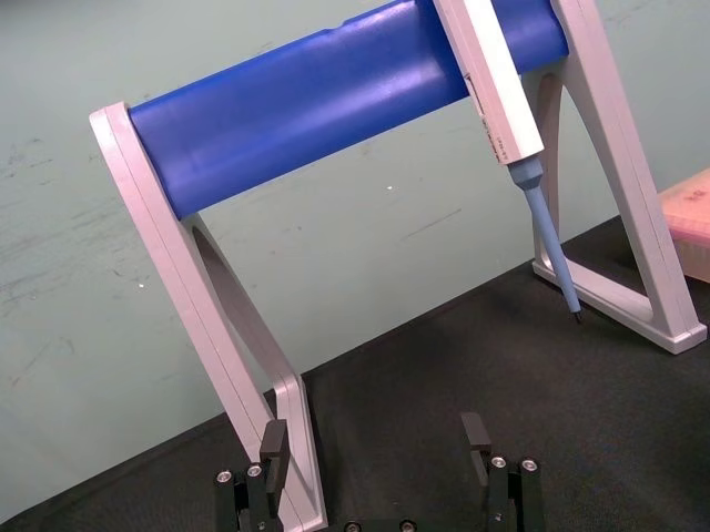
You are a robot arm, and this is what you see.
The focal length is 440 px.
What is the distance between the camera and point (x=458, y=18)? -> ~235 mm
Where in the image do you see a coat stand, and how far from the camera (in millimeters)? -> Not in view
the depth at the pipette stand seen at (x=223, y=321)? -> ~264 mm
